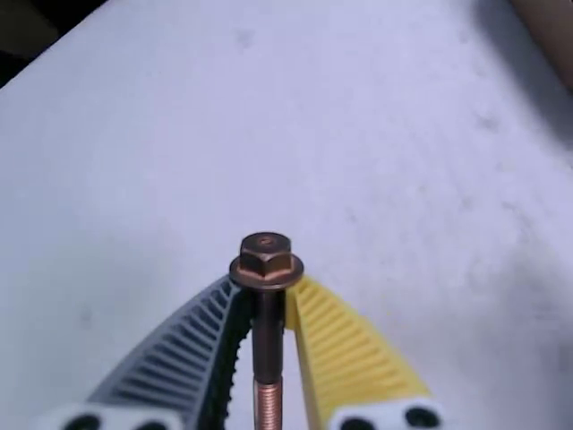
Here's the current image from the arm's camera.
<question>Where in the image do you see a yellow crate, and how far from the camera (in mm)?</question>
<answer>No yellow crate in this image.</answer>
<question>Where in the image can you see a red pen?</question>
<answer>Not in this picture.</answer>
